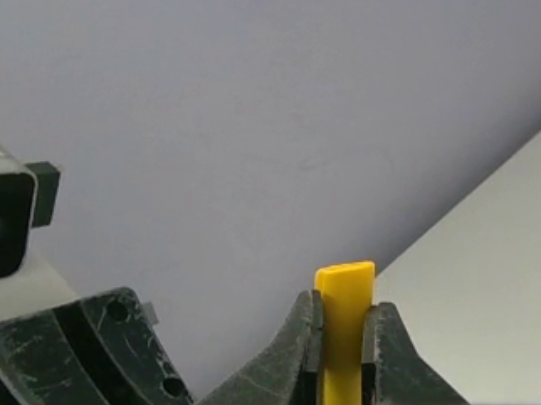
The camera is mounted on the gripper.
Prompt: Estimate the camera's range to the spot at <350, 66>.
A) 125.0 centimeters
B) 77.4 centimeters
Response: B

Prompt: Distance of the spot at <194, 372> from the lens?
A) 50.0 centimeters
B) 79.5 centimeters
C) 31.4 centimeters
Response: B

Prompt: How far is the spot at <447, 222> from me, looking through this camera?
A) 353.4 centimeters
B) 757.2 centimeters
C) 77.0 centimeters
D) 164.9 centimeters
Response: C

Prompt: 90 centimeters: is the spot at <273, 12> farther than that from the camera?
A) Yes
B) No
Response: B

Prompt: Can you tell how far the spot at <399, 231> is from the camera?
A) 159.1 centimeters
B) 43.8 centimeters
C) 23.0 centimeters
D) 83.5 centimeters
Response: D

